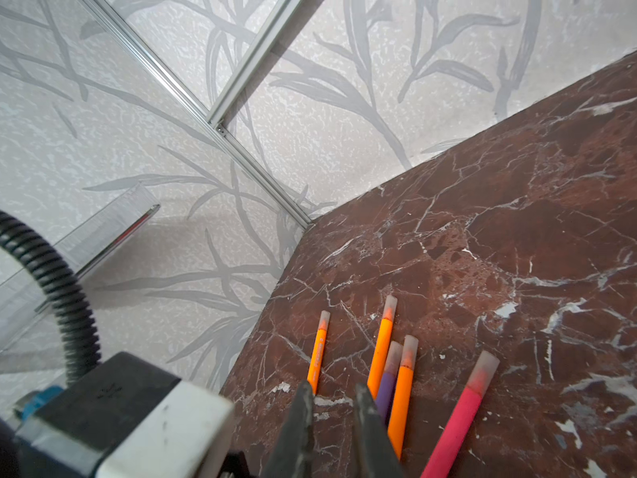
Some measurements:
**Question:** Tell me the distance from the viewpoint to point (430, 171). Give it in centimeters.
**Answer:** About 53.4 cm.

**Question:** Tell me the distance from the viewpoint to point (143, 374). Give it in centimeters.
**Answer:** About 8.9 cm.

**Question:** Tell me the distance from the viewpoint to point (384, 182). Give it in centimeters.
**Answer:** About 66.0 cm.

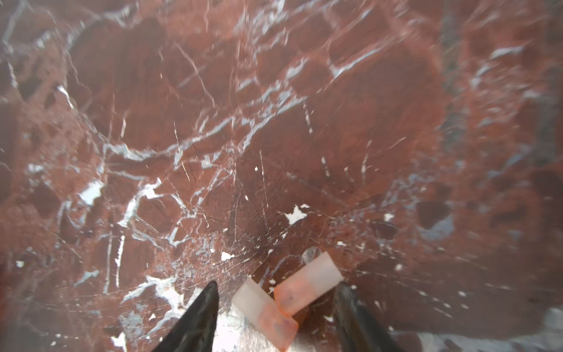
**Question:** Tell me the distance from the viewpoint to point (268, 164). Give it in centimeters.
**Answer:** About 12.9 cm.

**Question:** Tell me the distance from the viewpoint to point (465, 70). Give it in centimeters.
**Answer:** About 11.6 cm.

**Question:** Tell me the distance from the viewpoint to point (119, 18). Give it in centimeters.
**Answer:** About 17.7 cm.

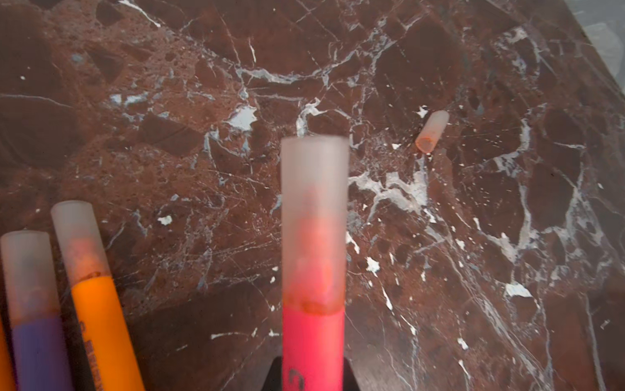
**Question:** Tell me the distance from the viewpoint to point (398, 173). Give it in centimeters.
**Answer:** About 21.8 cm.

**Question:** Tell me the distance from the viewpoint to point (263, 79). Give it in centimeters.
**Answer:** About 20.4 cm.

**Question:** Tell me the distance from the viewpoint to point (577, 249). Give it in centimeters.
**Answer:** About 26.3 cm.

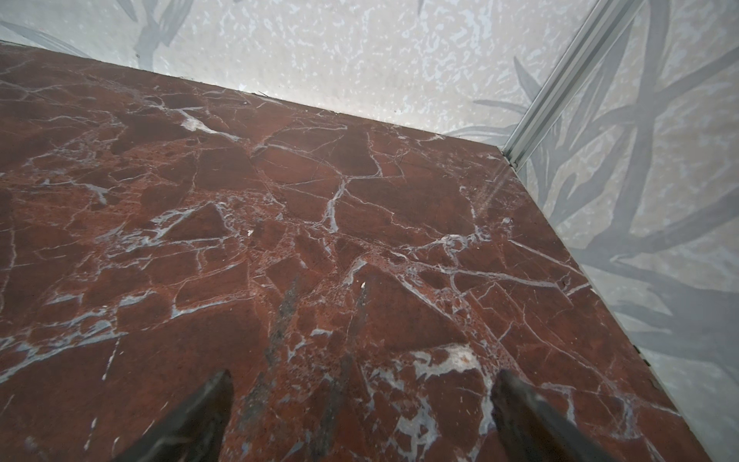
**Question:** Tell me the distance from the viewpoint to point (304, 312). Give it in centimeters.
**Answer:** About 18.4 cm.

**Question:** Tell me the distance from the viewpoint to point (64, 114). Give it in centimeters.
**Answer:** About 25.8 cm.

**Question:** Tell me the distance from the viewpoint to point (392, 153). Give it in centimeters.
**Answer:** About 34.9 cm.

